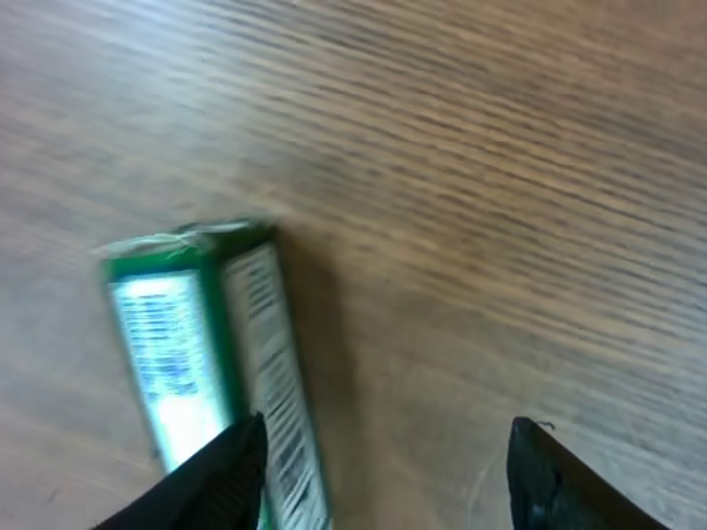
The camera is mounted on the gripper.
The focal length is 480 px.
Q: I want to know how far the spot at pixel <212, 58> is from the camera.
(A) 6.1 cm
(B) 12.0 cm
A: (B) 12.0 cm
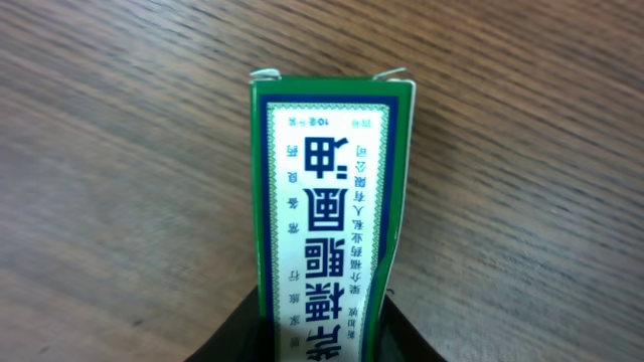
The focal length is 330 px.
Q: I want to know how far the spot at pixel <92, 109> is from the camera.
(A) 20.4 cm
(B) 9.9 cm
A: (B) 9.9 cm
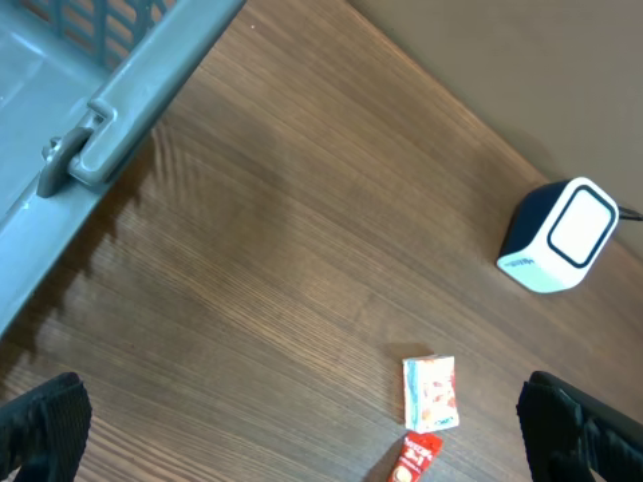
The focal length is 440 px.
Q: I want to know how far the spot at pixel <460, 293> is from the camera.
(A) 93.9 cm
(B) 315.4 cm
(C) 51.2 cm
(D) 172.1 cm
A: (C) 51.2 cm
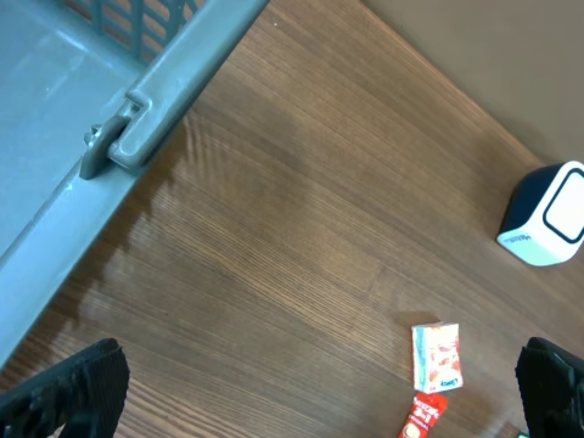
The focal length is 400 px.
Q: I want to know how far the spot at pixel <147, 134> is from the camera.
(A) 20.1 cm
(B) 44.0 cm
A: (A) 20.1 cm
